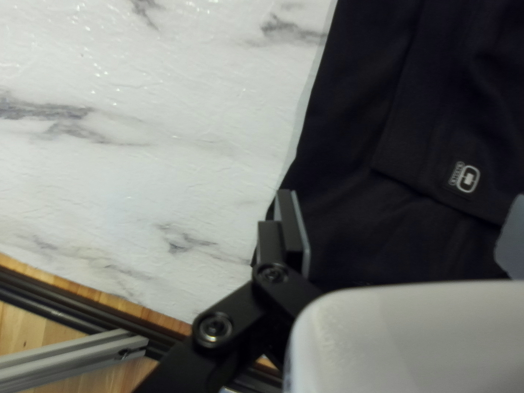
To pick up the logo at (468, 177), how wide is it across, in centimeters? 1.6 centimeters wide.
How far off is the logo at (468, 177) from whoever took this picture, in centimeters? Estimated at 23.2 centimeters.
